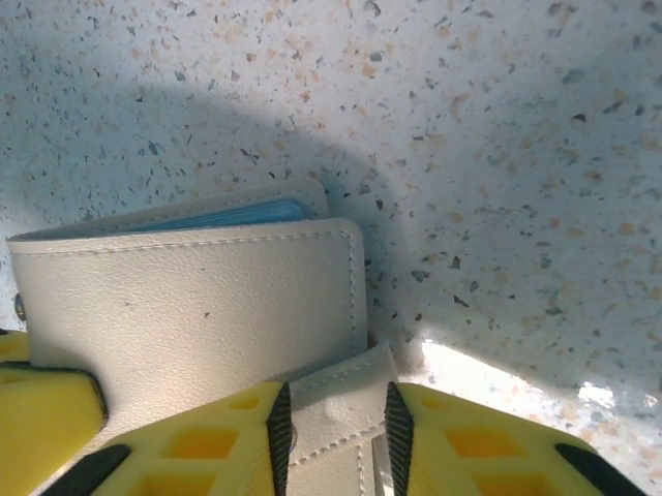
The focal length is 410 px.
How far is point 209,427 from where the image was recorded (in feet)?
0.230

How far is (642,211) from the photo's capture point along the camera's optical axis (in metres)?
0.081

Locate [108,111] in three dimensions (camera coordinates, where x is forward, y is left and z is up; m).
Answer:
(0.141, 0.079, 0.050)

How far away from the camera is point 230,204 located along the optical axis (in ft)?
0.342

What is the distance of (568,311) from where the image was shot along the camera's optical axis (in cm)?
9.2

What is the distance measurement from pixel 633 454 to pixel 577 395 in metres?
0.018

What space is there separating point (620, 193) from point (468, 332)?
46 millimetres

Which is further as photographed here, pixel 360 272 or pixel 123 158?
pixel 123 158

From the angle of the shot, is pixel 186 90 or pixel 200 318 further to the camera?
pixel 186 90

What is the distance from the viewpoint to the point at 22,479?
0.084m

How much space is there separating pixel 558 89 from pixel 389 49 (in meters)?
0.038

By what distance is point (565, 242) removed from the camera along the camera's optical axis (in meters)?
0.088

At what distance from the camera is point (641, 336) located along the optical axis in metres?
0.086

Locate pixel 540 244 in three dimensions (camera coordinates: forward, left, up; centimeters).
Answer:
(9.1, -4.7, 0.2)

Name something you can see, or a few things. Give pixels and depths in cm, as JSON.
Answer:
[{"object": "strap", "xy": [336, 398], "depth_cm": 9.7}]

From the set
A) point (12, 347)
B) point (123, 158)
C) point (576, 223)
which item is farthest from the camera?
point (123, 158)

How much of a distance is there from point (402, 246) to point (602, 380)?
0.181 ft

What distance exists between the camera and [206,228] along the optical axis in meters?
0.089
